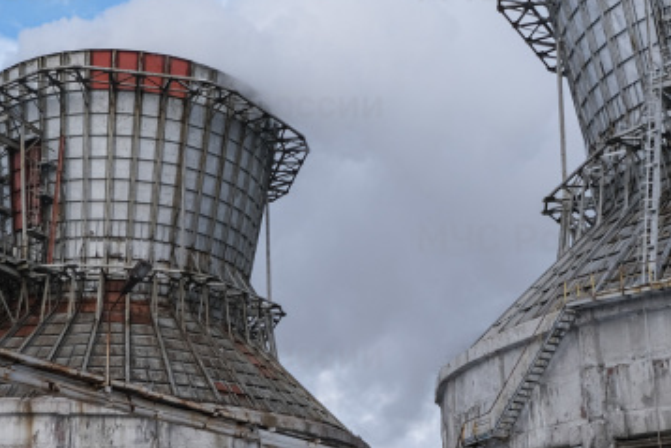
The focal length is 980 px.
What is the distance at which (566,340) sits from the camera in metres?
28.2

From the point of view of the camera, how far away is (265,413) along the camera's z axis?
38846 mm

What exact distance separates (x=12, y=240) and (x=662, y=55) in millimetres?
29289

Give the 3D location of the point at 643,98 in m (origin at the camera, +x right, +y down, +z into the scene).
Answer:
(11.02, -4.44, 35.68)

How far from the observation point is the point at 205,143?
4787 cm

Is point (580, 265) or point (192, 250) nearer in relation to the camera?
point (580, 265)

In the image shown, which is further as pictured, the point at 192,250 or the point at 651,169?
the point at 192,250

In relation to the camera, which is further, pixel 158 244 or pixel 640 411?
pixel 158 244

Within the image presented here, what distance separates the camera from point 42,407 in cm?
3750

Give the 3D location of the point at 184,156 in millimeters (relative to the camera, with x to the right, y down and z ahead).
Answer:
(-7243, -3184, 47080)

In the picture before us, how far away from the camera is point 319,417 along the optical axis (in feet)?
139

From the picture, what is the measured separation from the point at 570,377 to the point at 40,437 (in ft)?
67.5

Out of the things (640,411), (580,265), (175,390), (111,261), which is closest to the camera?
(640,411)

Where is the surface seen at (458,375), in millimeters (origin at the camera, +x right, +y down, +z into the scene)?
(4142, 5154, 32905)

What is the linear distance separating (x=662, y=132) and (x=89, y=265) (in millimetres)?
25219

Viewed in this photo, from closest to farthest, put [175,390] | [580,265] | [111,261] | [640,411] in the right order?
[640,411] < [580,265] < [175,390] < [111,261]

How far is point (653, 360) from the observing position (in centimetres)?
2633

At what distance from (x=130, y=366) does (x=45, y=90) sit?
50.7 ft

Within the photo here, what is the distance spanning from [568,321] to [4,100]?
30991 millimetres

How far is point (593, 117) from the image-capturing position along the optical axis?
38551 mm

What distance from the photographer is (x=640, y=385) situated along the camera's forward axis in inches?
1036

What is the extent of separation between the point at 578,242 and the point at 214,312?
18.3 metres

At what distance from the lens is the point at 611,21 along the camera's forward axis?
3714cm
